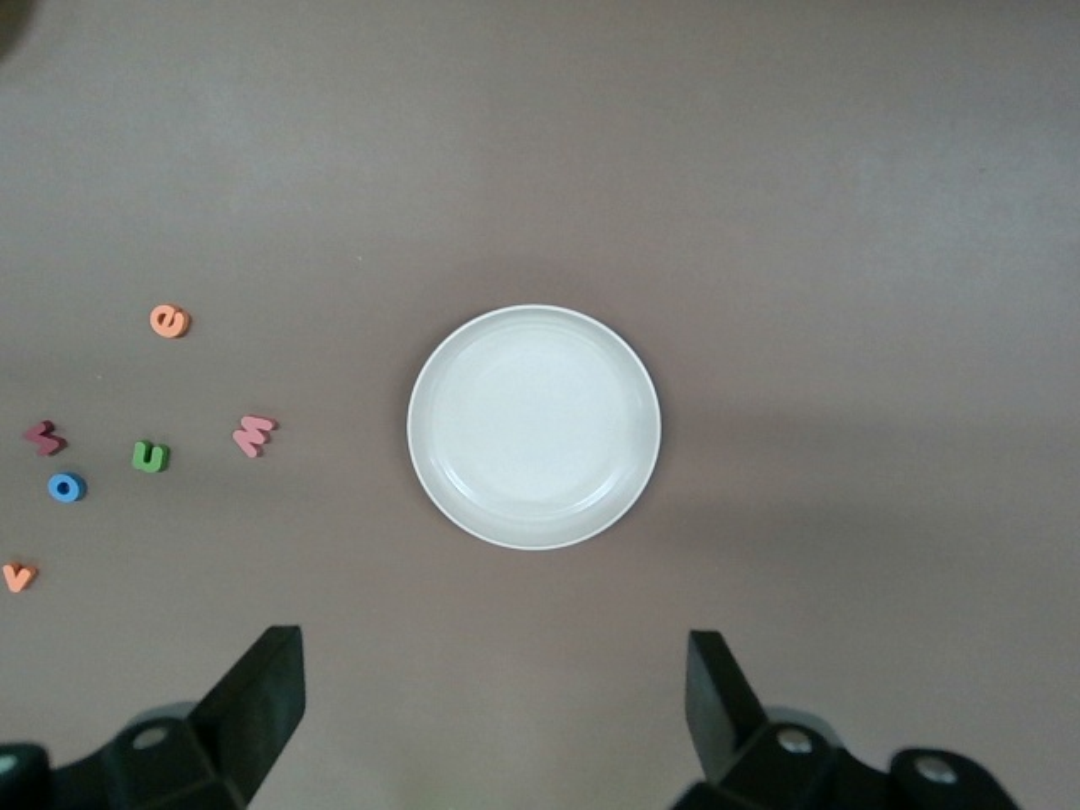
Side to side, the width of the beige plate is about 0.200 m.
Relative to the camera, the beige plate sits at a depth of 0.532 m.
